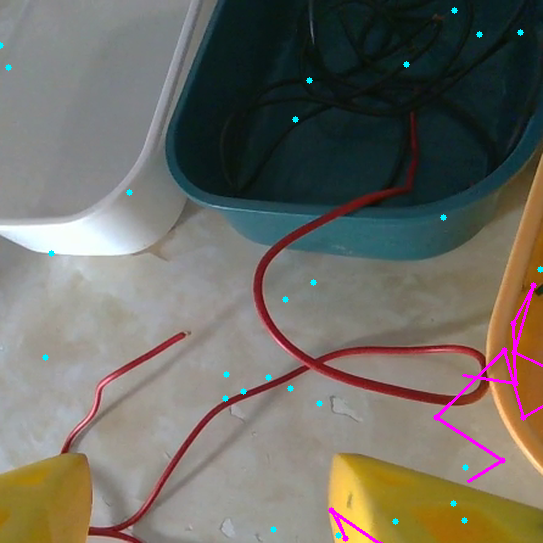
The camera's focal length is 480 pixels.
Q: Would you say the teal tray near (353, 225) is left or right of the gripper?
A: Going by the photo, right.
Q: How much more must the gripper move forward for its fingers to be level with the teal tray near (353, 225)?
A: About 119 millimetres.
